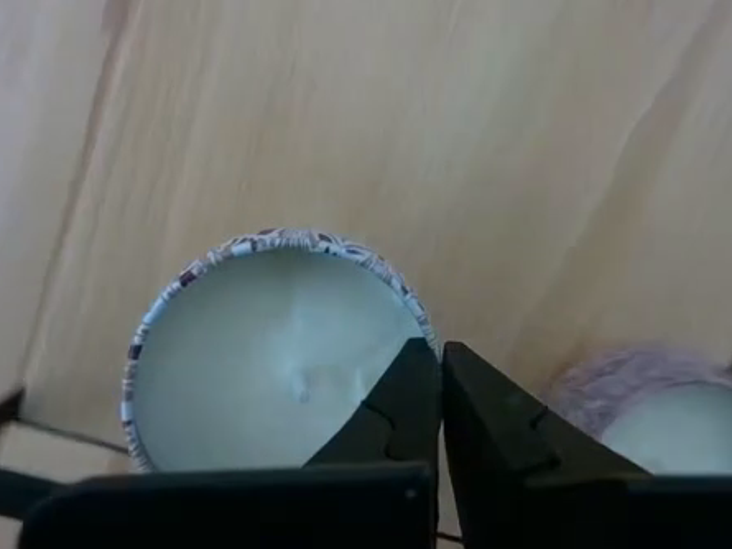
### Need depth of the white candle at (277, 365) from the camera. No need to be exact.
About 12 cm

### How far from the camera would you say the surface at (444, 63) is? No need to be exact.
About 16 cm

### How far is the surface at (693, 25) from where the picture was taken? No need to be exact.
About 17 cm

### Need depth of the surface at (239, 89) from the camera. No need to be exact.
About 15 cm

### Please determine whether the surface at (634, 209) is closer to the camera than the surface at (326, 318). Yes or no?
No

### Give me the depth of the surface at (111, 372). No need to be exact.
About 16 cm

